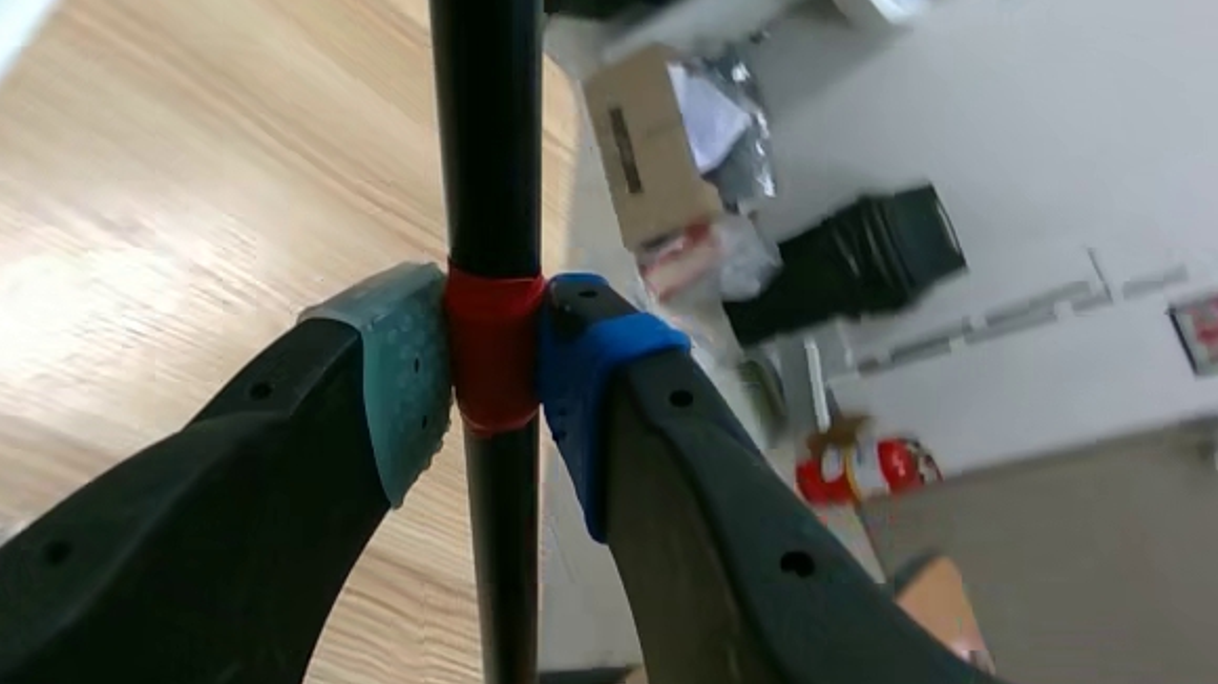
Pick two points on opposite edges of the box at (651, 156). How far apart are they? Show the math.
Physical size ≈ 47.9 cm
Endpoints: (622, 61), (674, 229)
Size in pixels = √((674 - 622)² + (229 - 61)²) = 176 px
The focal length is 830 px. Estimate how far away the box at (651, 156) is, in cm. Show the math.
Distance = focal length × physical size / size in pixels = 830 × 47.9 / 176 = 225.9 cm
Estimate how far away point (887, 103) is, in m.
2.30
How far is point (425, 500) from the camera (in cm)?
41.1
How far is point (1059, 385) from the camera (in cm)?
221.0
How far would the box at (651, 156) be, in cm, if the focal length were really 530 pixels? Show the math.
Distance = focal length × physical size / size in pixels = 530 × 47.9 / 176 = 144.2 cm
